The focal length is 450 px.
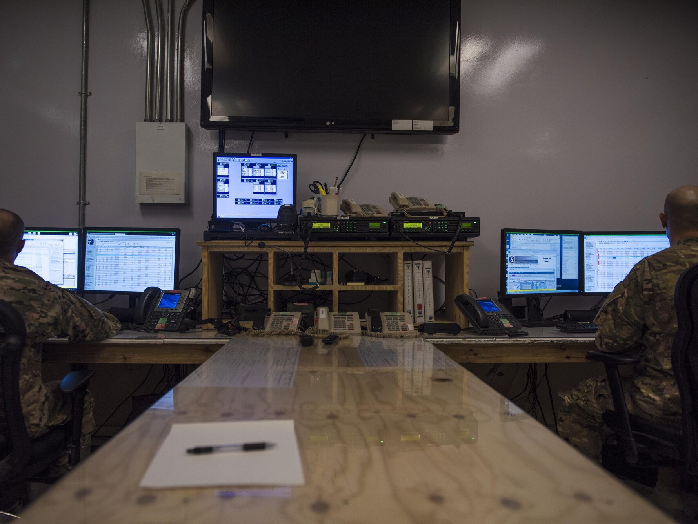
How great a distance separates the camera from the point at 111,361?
175 centimetres

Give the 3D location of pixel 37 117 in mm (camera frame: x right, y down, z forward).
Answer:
(-1734, -800, 2464)

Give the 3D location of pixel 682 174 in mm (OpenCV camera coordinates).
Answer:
(1951, -514, 2710)

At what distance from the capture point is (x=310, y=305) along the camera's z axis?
2.02 m

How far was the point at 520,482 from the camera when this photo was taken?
1.81 ft

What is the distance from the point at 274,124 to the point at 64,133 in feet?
3.88

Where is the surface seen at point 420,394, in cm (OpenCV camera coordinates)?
(15, 27, 94)

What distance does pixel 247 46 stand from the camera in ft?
7.83

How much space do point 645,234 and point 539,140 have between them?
0.75 metres

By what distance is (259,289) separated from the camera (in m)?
2.48

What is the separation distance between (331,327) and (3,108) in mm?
2261

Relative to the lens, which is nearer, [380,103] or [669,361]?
[669,361]

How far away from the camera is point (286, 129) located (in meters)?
2.45

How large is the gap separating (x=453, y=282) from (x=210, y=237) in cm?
118

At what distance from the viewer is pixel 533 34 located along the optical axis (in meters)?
2.63

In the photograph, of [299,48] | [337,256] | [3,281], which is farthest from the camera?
[299,48]

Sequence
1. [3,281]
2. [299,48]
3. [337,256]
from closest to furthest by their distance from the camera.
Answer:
1. [3,281]
2. [337,256]
3. [299,48]

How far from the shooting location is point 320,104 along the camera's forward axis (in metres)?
2.43

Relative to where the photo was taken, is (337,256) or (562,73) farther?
(562,73)

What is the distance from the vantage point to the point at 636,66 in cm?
269

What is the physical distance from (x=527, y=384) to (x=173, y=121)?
97.7 inches

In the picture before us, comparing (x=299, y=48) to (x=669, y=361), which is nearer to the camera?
(x=669, y=361)

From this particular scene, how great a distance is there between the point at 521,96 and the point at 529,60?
0.21 m
